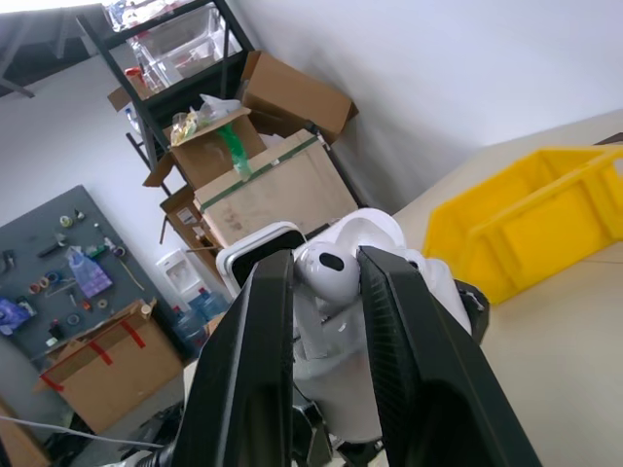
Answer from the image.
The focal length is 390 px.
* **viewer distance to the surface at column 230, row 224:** 105 centimeters.
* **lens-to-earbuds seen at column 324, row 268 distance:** 9 centimeters.
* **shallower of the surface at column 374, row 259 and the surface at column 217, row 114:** The surface at column 374, row 259.
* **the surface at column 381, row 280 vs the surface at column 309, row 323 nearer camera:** The surface at column 381, row 280.
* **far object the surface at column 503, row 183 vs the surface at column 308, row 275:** The surface at column 503, row 183.
